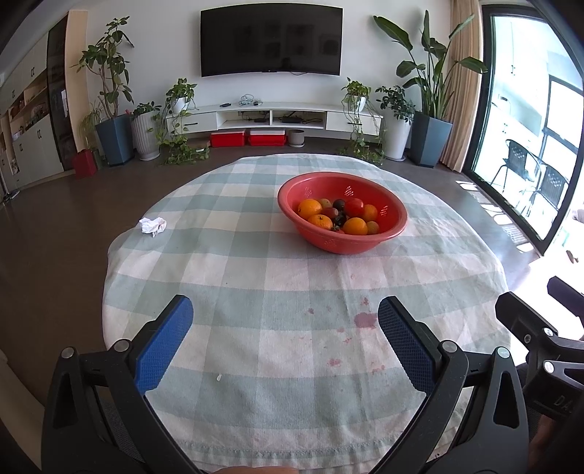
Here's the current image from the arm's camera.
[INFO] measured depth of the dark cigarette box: Dark cigarette box not found
[INFO] the surface at (456, 305) → the TV at (271, 40) length: 92 inches
[INFO] sensor-to-crumpled white tissue distance: 13 inches
[INFO] green-and-white checked cloth (x, y): (256, 292)
